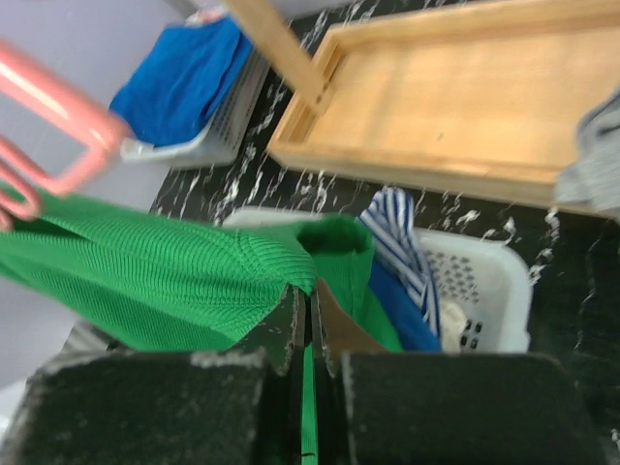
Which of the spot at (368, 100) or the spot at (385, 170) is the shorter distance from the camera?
The spot at (385, 170)
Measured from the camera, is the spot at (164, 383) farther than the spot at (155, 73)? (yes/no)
No
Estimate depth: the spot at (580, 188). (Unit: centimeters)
30.4 cm
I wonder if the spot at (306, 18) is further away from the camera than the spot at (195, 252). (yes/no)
Yes
